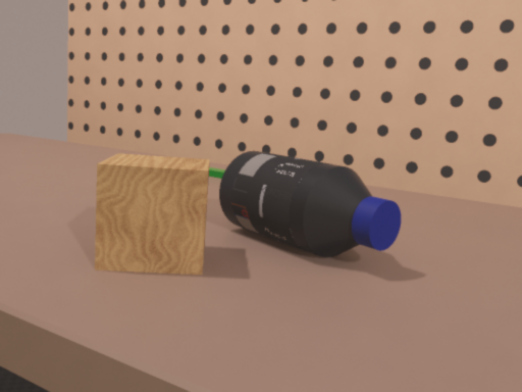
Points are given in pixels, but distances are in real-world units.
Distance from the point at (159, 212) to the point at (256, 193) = 9 centimeters
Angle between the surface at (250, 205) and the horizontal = 83 deg
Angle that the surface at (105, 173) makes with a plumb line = 0 deg
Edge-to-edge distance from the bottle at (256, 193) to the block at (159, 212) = 3 centimeters
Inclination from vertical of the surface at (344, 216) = 8 deg
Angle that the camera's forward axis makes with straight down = 80 deg
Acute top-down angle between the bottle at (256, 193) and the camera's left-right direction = 50 deg
